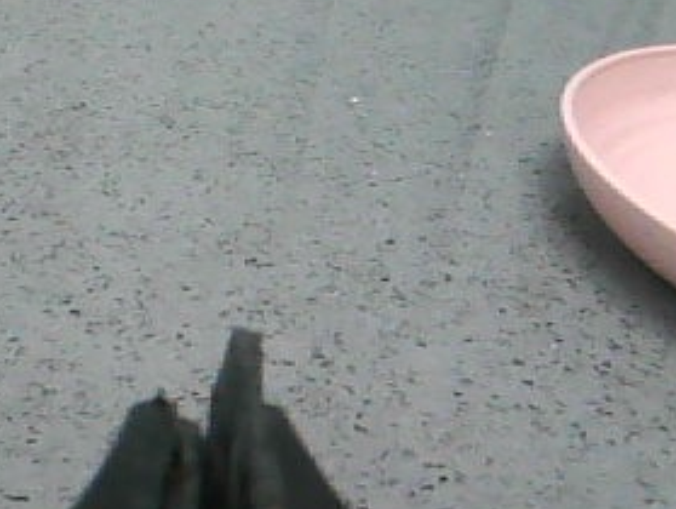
Assess if pixel (459, 454) is at a larger distance from the camera than pixel (626, 277). True or false?
False
Estimate the camera's range to pixel (510, 289). I need it in centimetres.
Roughly 30.0 cm
how far between pixel (364, 265) and pixel (626, 277)
I need it in centimetres.
Roughly 6.9 cm
